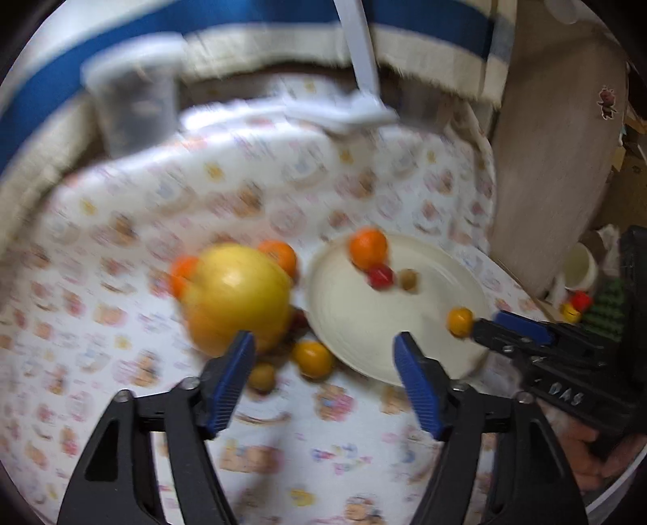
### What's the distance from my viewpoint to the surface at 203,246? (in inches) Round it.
9 inches.

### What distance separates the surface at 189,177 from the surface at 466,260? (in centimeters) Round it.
40 centimeters.

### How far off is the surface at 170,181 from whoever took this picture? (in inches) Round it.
7 inches.

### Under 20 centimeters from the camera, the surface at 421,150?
Nope.

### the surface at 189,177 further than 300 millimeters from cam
Nope.

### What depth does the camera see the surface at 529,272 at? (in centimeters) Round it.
29 centimeters.

